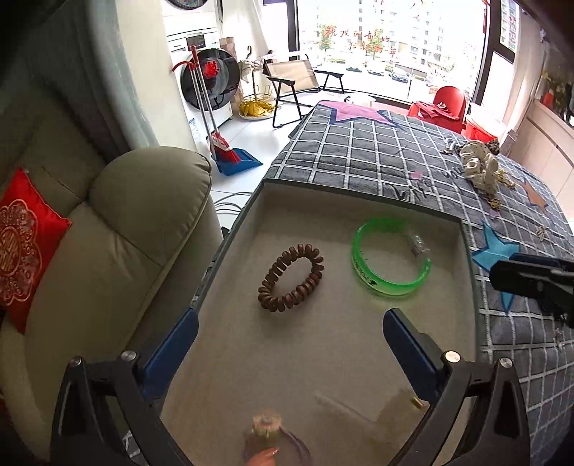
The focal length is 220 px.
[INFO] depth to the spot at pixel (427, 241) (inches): 7.6
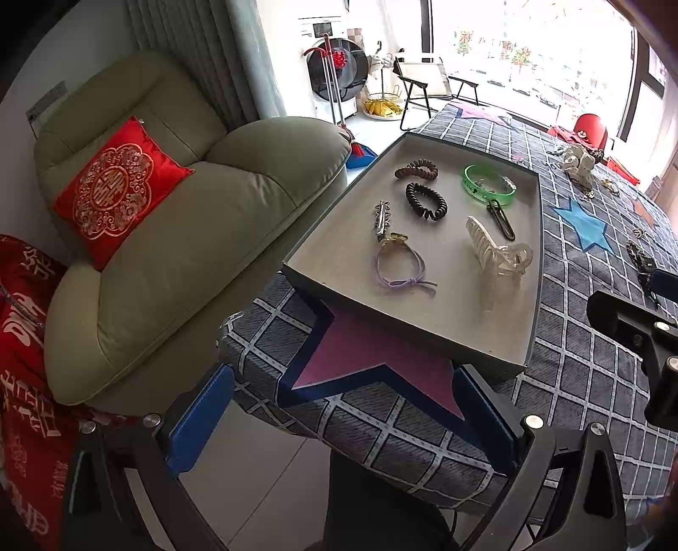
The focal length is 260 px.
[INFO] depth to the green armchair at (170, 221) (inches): 19.7
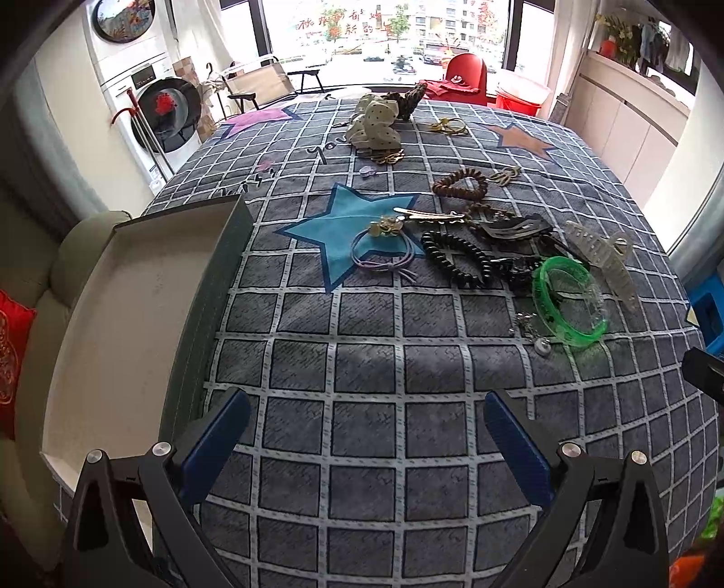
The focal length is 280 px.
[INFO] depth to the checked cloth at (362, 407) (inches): 6.3
